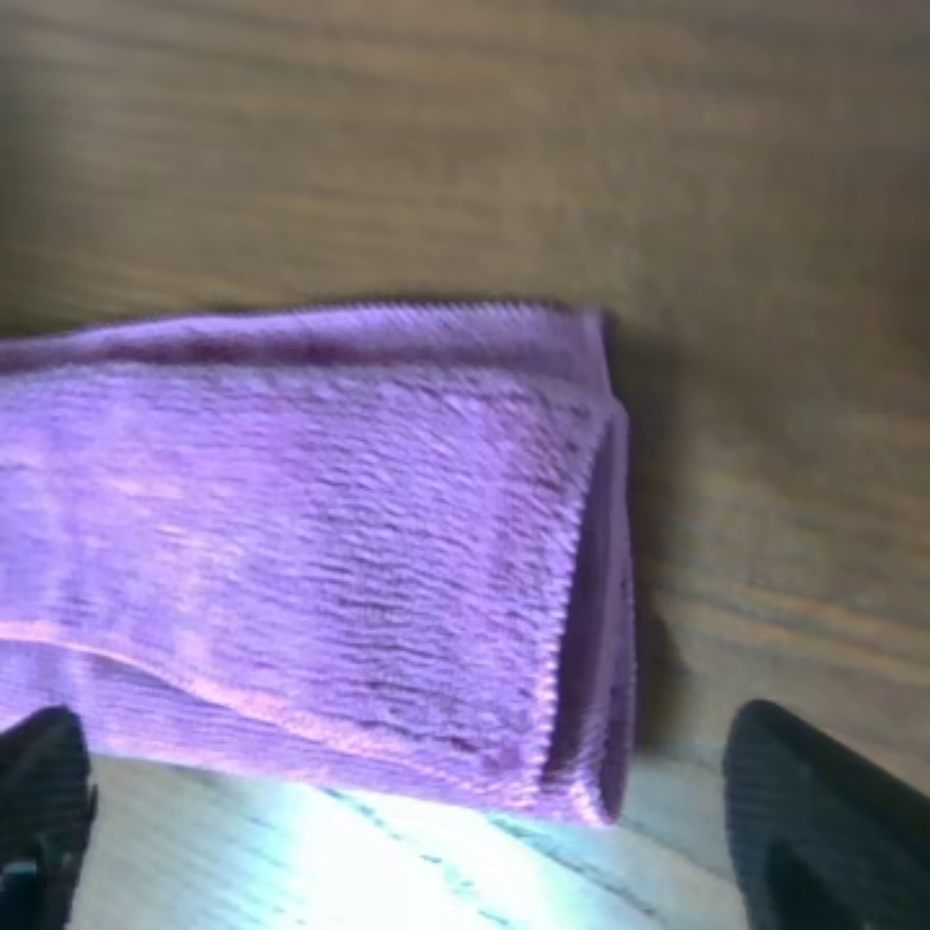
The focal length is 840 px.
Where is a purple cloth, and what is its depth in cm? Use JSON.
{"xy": [238, 530], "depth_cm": 20.1}
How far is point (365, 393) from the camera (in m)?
0.190
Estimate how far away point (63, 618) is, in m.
0.229
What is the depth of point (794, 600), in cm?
16.7
